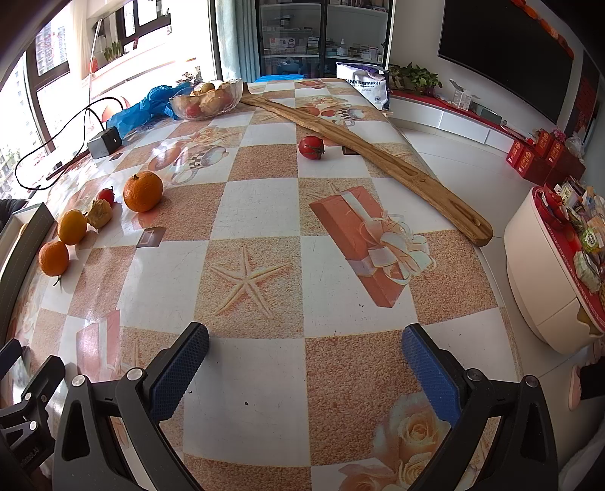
The distance from the camera to the tomato at (311, 147) comes out to 0.191 m.
The spot at pixel (274, 415) appears at a camera distance of 0.088 m.
The estimated depth of the long wooden board at (378, 158) from the camera is 0.189 m.
Between the spot at pixel (296, 409) and the spot at pixel (432, 213), the one that comes first in depth is the spot at pixel (296, 409).
